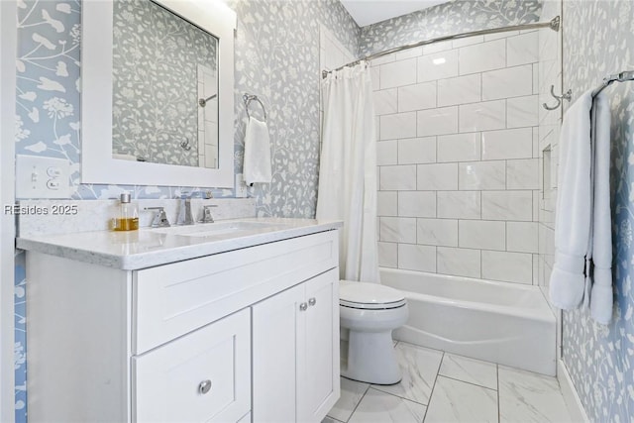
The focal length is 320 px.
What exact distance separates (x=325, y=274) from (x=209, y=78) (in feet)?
3.43

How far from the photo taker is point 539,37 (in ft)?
7.45

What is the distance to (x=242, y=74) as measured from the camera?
65.7 inches

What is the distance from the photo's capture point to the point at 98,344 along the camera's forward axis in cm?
71

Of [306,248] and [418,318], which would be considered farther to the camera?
[418,318]

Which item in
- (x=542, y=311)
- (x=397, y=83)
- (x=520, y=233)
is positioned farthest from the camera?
(x=397, y=83)

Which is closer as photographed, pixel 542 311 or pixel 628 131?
pixel 628 131

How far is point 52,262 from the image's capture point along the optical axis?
0.82m

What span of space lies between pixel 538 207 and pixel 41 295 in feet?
9.11

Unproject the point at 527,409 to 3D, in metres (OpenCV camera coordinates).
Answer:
(1.00, 0.94, 1.53)

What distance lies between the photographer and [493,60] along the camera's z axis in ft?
8.03

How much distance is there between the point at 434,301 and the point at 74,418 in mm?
1899

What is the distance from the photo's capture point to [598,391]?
1.15 metres

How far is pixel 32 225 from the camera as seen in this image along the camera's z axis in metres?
0.90

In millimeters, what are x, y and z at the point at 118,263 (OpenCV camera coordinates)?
(-397, 103, 641)

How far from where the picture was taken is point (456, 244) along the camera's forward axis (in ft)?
8.58

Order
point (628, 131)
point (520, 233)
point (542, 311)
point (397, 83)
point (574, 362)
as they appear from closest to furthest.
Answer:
point (628, 131) → point (574, 362) → point (542, 311) → point (520, 233) → point (397, 83)

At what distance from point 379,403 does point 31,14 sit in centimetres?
200

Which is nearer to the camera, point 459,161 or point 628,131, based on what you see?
point 628,131

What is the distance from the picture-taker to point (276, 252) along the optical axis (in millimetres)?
1076

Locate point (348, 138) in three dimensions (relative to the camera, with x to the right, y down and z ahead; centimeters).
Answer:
(22, -51, 221)

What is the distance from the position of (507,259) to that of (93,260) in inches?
102

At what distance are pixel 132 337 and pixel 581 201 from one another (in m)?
1.24
